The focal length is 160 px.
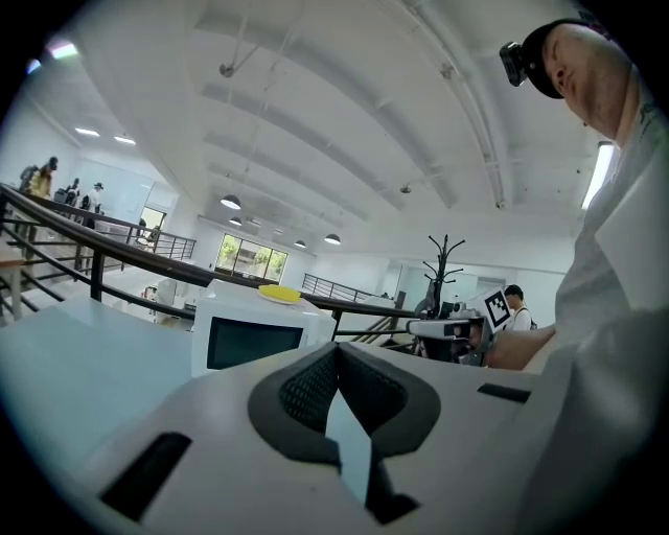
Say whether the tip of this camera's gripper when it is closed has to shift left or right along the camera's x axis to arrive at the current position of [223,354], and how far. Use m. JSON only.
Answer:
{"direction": "left", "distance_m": 0.317}

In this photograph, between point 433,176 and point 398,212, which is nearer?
point 433,176

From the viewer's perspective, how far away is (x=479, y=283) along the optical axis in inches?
152.99

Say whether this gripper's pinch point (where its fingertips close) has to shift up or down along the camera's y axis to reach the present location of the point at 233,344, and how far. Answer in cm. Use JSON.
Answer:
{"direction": "down", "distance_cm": 16.3}

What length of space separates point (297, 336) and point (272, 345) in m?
0.082

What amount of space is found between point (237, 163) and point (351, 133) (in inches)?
137.19

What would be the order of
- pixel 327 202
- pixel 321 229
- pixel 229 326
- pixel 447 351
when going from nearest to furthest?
pixel 447 351 < pixel 229 326 < pixel 327 202 < pixel 321 229

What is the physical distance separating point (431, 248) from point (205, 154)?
7.070 meters

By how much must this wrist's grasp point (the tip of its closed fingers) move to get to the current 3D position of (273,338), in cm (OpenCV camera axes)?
(-19.3, 16.1, 31.6)

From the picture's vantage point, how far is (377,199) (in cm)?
440.8

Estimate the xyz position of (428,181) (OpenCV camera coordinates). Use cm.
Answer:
(185.8, -170.6, 268.5)

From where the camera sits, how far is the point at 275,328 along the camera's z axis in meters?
0.429

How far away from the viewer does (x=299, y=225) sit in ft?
22.306

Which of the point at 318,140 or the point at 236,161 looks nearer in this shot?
the point at 318,140

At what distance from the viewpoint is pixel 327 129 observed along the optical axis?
2.447 meters

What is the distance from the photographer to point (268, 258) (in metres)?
6.609

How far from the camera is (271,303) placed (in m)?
0.505

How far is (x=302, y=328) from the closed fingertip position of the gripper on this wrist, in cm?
41.0

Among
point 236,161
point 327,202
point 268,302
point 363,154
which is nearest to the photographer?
point 268,302

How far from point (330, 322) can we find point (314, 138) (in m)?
3.650

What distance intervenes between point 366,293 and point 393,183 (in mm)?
3445

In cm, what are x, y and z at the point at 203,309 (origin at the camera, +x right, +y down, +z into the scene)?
(-33.5, 11.2, 32.3)

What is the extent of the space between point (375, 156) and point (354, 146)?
18.73 inches

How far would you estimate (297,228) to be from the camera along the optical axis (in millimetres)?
6935

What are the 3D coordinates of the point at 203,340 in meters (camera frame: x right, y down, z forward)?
(-0.345, 0.195, 0.317)

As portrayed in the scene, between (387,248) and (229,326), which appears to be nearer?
(229,326)

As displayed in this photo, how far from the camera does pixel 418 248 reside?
167.04 inches
